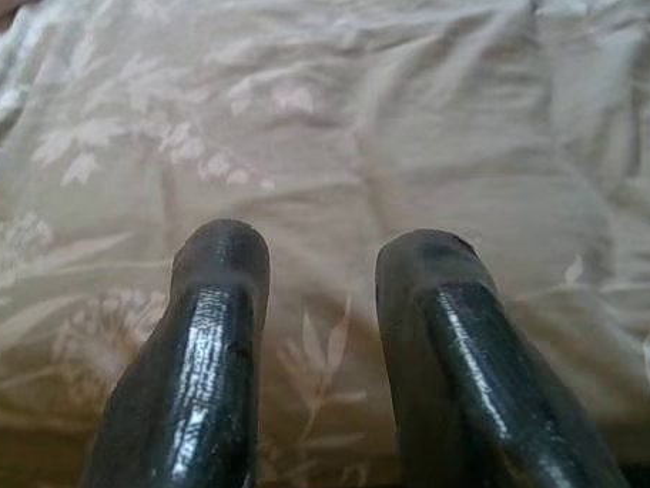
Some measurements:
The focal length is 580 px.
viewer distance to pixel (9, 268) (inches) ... 14.8
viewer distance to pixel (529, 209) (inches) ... 14.6
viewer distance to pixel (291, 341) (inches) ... 13.5
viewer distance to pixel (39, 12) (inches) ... 20.5
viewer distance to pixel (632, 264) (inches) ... 13.7
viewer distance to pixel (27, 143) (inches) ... 17.1
